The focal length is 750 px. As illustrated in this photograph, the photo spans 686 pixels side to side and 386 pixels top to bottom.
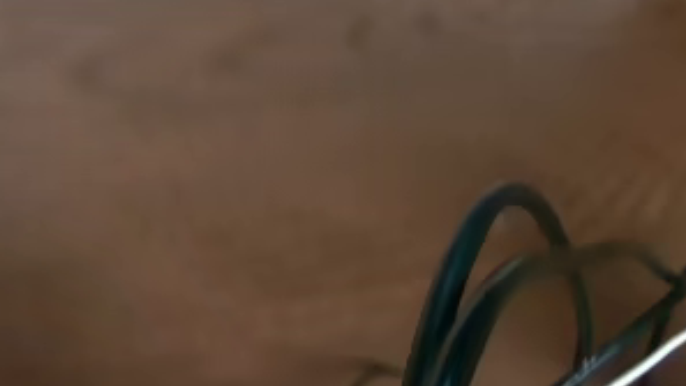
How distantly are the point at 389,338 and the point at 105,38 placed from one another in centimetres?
31.2

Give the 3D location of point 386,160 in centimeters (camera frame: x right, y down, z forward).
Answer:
(3.6, -2.6, 60.1)

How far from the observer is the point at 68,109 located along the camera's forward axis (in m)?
0.533

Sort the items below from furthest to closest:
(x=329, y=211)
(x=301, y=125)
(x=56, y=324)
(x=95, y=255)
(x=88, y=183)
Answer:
1. (x=301, y=125)
2. (x=329, y=211)
3. (x=88, y=183)
4. (x=95, y=255)
5. (x=56, y=324)

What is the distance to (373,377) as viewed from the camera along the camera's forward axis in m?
0.477

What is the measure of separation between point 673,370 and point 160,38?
0.477 m

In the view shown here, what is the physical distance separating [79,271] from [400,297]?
20.7 cm

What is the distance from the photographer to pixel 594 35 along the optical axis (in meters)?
0.831

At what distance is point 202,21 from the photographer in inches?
24.87

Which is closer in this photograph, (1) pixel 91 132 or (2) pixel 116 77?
(1) pixel 91 132

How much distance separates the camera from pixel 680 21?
0.930 metres

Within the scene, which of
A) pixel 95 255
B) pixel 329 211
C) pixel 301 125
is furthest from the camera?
pixel 301 125

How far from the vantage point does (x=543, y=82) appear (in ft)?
2.430

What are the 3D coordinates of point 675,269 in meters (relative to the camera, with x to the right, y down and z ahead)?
(0.289, 0.066, 0.627)

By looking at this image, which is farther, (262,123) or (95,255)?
(262,123)

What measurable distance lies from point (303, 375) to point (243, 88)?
241 millimetres

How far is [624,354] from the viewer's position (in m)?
0.552

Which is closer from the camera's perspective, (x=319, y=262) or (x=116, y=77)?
(x=319, y=262)

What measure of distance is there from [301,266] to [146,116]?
15.8 centimetres

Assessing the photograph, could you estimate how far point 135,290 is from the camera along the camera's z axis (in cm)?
46.5

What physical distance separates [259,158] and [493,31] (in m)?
0.332

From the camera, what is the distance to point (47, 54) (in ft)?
1.831

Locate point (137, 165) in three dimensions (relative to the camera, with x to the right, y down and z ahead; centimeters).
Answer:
(-13.7, -1.9, 52.2)
